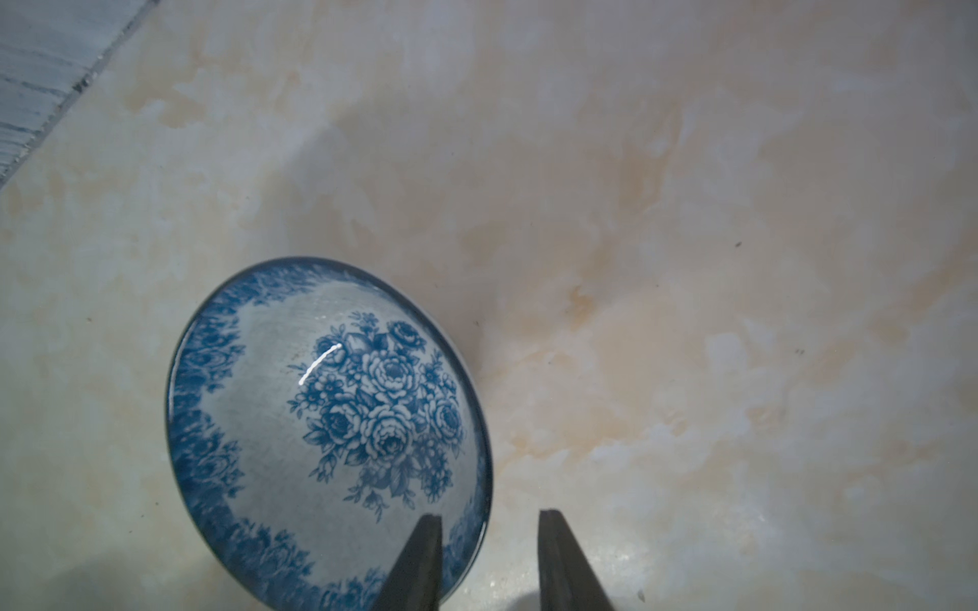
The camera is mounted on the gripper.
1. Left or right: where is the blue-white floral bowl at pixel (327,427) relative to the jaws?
That's left.
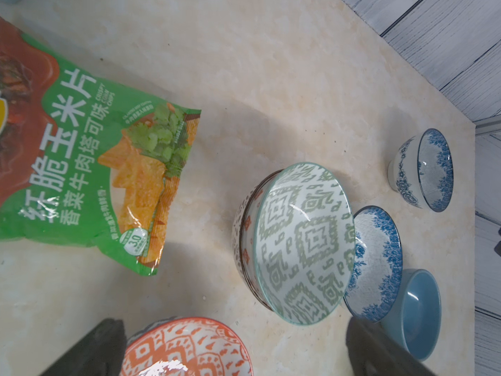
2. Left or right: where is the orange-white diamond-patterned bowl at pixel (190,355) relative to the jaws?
That's left.
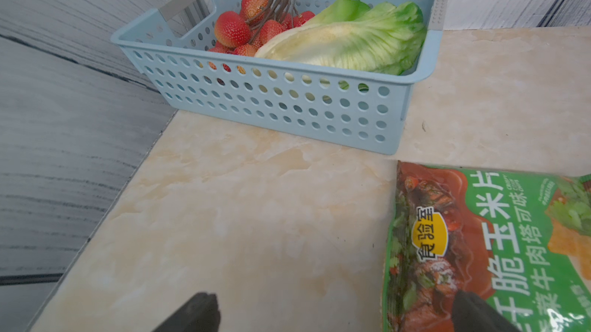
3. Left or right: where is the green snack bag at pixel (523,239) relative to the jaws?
That's right.
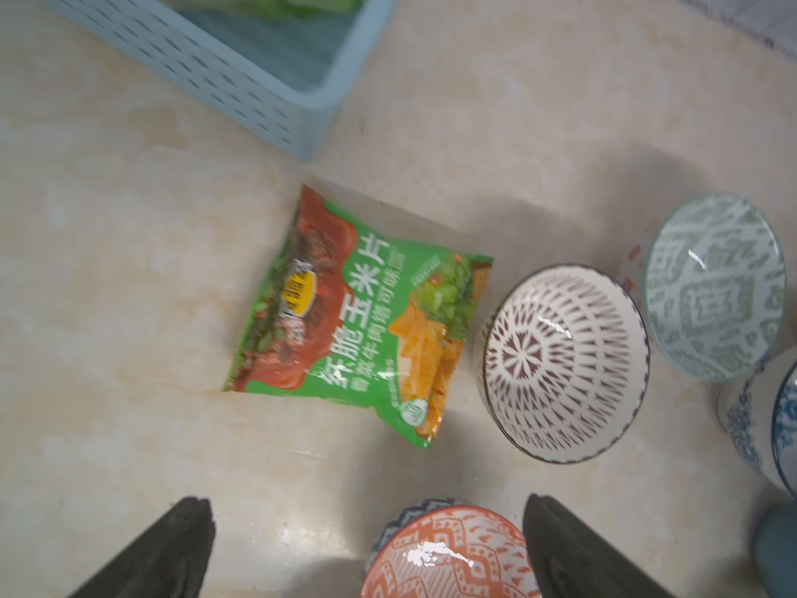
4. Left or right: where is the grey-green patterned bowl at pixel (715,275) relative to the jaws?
That's right.
